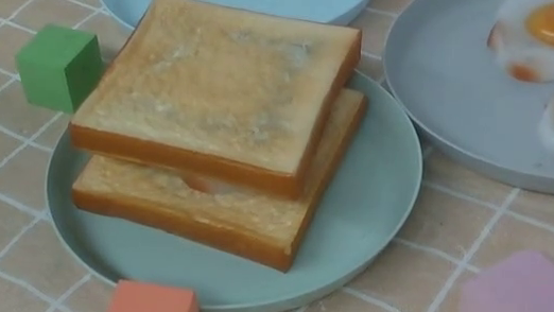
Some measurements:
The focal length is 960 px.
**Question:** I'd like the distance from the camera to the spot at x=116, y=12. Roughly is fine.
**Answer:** 59 cm.

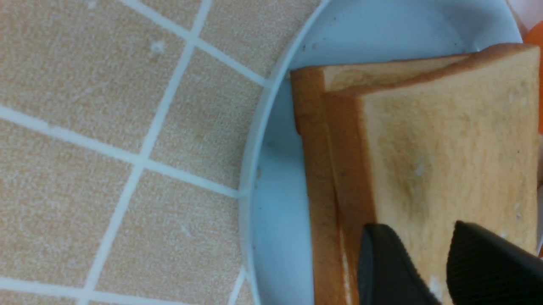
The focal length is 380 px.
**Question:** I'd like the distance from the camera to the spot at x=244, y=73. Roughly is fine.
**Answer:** 13 cm.

